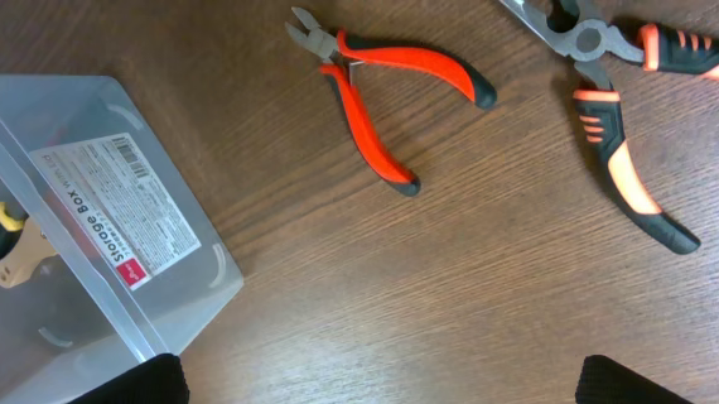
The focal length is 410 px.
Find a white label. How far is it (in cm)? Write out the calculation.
Pixel: (101, 177)
Endpoints: (78, 143), (165, 270)
Size in pixels = √((165 - 78)² + (270 - 143)²) = 154 px
Real size ≈ 8.1 cm
Depth = focal length · real size / size in pixels = 410 · 8.1 / 154 = 21.6 cm
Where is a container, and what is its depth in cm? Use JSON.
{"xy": [119, 301], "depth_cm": 19.9}
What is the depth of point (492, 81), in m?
0.200
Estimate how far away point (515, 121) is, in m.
0.204
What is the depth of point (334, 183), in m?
0.249
